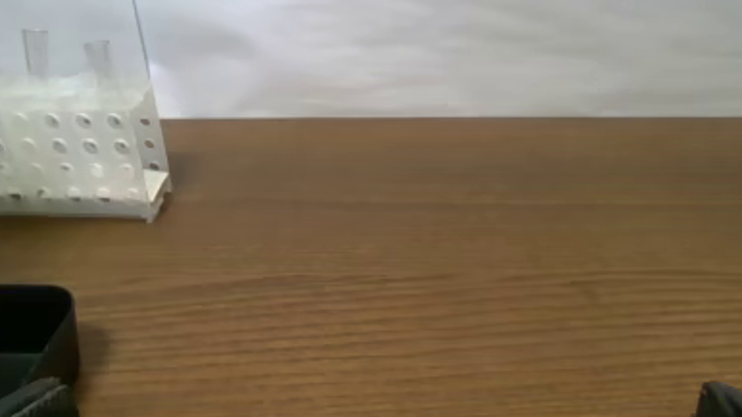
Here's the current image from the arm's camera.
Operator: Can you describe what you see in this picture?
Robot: A brown wood-grain tabletop fills most of the view, with a plain whitish backdrop behind it. On the left there is a white rack with holes holding clear tubes, and a black container sits nearer the camera. Dark gripper tips peek in at the bottom corners.
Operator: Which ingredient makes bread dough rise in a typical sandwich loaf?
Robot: Yeast
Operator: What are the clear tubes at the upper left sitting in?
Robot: A white rack
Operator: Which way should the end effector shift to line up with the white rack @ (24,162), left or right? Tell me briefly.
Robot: Confirmed: left.
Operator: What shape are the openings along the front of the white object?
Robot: The openings are round.
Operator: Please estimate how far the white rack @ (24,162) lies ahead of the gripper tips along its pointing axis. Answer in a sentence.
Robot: It's 0.319 m.
